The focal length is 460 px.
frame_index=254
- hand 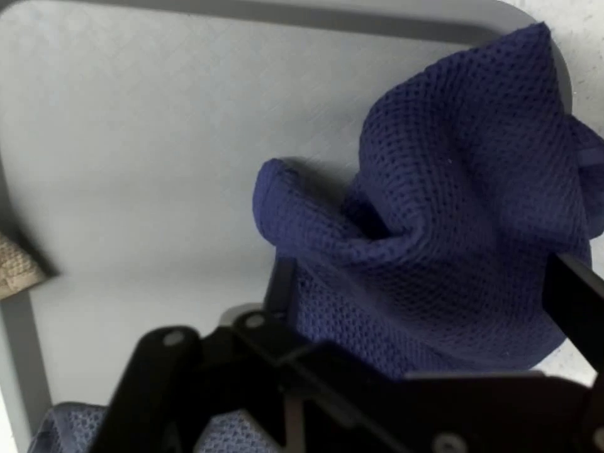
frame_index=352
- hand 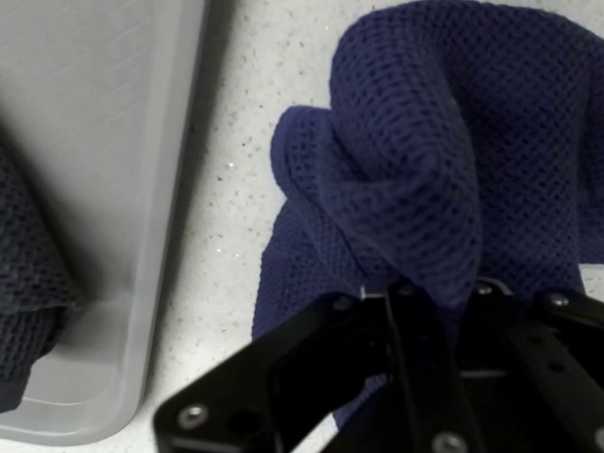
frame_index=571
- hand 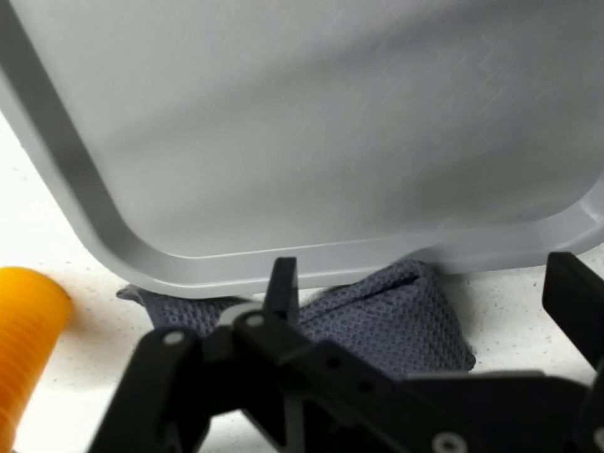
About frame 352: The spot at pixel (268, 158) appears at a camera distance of 8.3 inches.
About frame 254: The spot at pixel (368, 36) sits 8.5 inches from the camera.
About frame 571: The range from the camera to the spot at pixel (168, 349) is 4.1 inches.
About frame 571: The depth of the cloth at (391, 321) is 9.5 inches.
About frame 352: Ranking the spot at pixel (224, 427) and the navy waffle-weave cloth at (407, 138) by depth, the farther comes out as the navy waffle-weave cloth at (407, 138).
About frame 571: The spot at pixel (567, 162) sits 9.0 inches from the camera.
